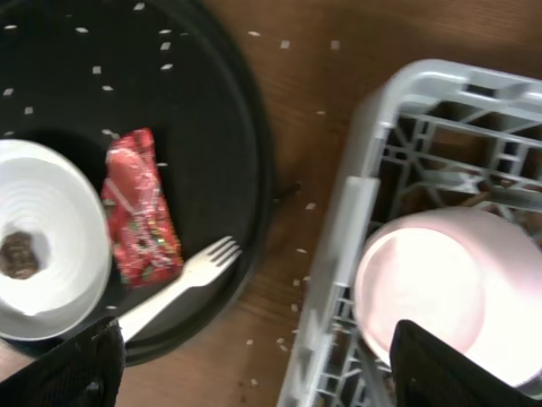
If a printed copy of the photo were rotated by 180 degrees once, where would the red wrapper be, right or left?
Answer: right
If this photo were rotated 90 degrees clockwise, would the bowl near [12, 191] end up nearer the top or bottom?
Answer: top
